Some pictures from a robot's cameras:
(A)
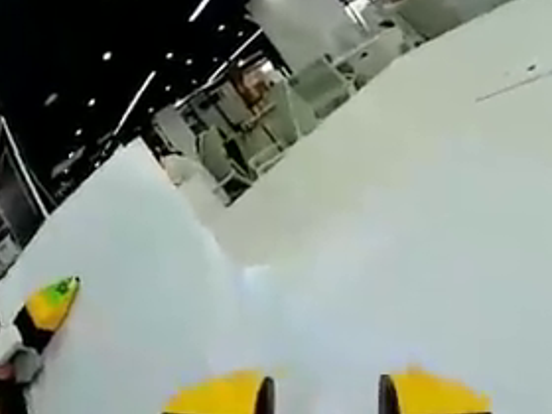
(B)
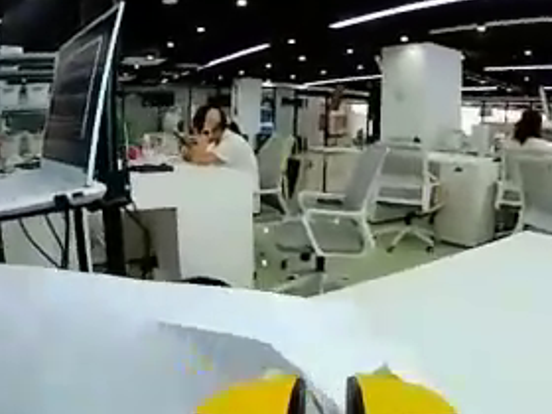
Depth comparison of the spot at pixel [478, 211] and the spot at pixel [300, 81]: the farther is the spot at pixel [300, 81].
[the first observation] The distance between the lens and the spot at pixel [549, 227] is 160 mm.
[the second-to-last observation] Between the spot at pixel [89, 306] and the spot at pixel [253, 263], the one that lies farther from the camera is the spot at pixel [253, 263].
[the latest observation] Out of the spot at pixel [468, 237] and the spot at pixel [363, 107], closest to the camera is the spot at pixel [468, 237].
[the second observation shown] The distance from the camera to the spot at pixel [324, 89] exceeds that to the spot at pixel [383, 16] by 807 mm.
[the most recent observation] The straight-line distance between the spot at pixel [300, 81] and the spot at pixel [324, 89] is 346 mm.
